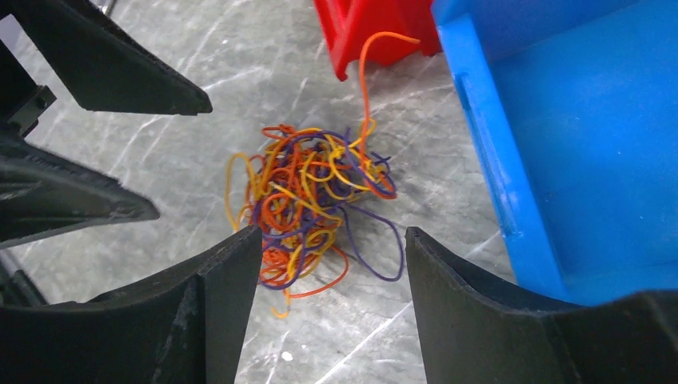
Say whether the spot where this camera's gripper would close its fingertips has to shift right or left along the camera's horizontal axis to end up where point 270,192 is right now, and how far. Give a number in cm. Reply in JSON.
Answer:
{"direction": "left", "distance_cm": 3.7}

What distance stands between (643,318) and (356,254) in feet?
0.637

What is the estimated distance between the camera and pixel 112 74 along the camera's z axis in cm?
17.4

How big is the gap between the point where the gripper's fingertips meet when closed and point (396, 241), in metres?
0.077

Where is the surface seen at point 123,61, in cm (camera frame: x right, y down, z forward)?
(-10.9, -6.3, 16.8)

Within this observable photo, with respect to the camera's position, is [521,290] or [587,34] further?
[587,34]

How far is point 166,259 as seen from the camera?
300mm

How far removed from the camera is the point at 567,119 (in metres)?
0.181

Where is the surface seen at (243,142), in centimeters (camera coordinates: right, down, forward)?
(-8.2, -3.9, 28.0)

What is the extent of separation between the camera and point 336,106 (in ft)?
0.811

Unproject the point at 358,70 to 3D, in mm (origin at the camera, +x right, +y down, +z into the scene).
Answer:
(9, -84, 244)

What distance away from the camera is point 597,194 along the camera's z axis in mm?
171

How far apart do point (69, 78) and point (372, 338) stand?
0.220 metres

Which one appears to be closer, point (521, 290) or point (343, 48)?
point (521, 290)

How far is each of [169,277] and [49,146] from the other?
45.8cm

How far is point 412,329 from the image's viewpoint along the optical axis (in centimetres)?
20.3

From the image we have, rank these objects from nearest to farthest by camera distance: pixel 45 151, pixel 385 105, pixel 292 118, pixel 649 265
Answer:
1. pixel 45 151
2. pixel 649 265
3. pixel 385 105
4. pixel 292 118

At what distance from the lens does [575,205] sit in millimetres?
175

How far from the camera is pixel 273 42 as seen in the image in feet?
0.925

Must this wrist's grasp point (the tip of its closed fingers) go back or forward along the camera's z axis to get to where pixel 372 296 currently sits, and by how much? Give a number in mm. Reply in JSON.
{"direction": "forward", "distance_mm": 67}

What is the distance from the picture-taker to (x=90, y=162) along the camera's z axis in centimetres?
37.1

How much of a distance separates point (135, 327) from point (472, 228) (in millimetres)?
175

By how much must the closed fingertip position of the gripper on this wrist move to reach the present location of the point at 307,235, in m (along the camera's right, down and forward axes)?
(-0.016, 0.007, 0.052)

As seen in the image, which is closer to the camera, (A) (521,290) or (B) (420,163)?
(A) (521,290)

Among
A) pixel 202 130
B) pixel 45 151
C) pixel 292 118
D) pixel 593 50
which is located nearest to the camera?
pixel 45 151

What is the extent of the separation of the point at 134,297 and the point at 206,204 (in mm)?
227

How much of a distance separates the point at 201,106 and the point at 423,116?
131 mm
